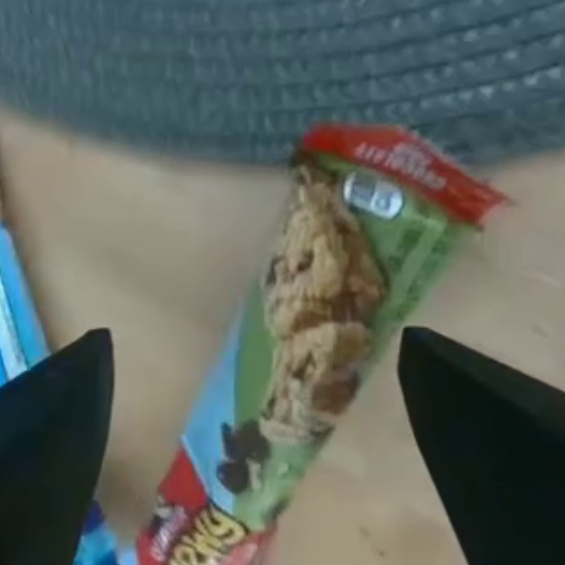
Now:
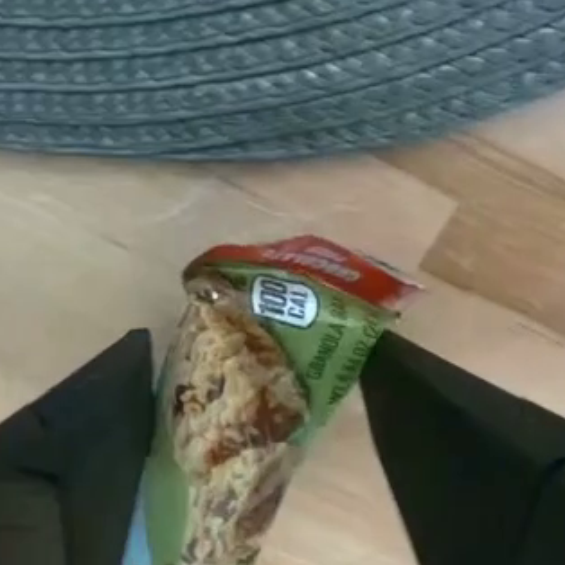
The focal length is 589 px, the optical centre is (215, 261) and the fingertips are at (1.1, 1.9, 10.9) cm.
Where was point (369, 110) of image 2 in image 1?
out of view
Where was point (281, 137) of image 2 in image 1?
[504, 138]
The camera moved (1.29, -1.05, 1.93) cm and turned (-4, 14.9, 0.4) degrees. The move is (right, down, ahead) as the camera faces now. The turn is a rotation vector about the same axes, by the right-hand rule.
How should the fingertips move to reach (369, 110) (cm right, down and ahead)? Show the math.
Match in image 1: out of view, so can't triangulate
Depth by eye ≈ 9.4 cm
Right of the camera = (x − centre x) × depth ÷ focal length = (369 − 215) × 9.4 ÷ 589 = 2.5 cm
Down from the camera = (y − centre y) × depth ÷ focal length = (110 − 261) × 9.4 ÷ 589 = -2.4 cm
From the fingertips = (right, down, depth) − fingertips = (2.5, -2.4, 9.4) − (1.1, 1.9, 10.9) = (1.4, -4.3, -1.5) cm
Between the fingers? no
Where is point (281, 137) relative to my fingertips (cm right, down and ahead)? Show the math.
Match in image 1: (504, 138)
Lens distortion: small
Without the rotation = (504, 138) rotated by (4, -14.9, -0.4) degrees = (334, 105)
Disparity in x = 334 − 281 = 53 px
Pixels from centre = 334 − 215 = 119 px
Depth = (focal length × move right − pixels from centre × move ahead) ÷ disparity = (589 × 1.29 − 119 × 1.93) ÷ 53 = (759.81 − 229.67) ÷ 53 = 530.14 ÷ 53 = 10.0 cm
Right of the camera = (x − centre x) × depth ÷ focal length = (281 − 215) × 10.0 ÷ 589 = 1.1 cm
Down from the camera = (y − centre y) × depth ÷ focal length = (137 − 261) × 10.0 ÷ 589 = -2.1 cm
From the fingertips = (right, down, depth) − fingertips = (1.1, -2.1, 10.0) − (1.1, 1.9, 10.9) = (0.0, -4.0, -0.9) cm
Between the fingers? no
